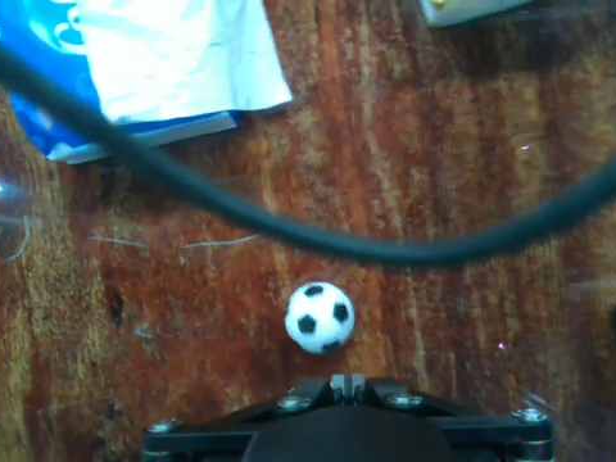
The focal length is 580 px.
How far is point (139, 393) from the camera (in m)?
0.316
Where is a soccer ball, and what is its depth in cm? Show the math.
Position in the image: (321, 309)
Opposite edges: (319, 282), (319, 353)
Size in pixels = 353 − 282 = 71 px
True size ≈ 3.7 cm
Depth = focal length × true size ÷ size in pixels = 580 × 3.7 ÷ 71 = 30.2 cm
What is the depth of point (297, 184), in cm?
31.8
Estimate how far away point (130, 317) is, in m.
0.316
